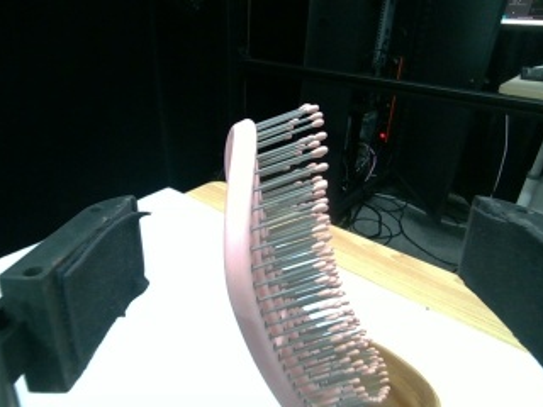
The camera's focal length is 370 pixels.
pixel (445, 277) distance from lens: 42.3 centimetres.
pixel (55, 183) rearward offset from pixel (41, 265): 102.3 centimetres.
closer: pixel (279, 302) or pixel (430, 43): Pixel (279, 302).
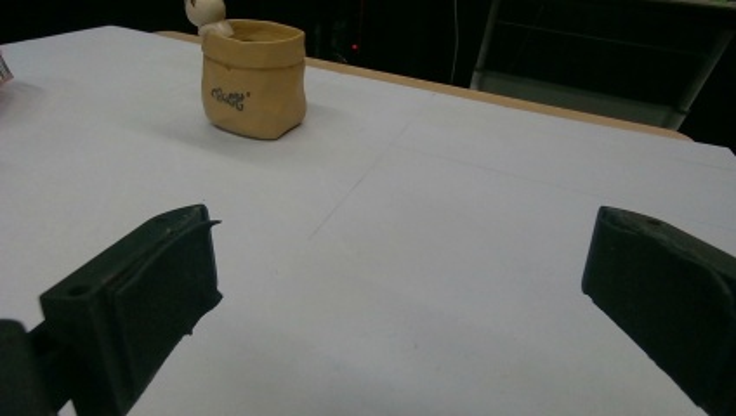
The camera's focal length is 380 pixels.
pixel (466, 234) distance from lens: 22.7 centimetres.
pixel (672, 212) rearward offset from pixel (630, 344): 9.1 centimetres.
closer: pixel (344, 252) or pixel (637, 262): Pixel (637, 262).
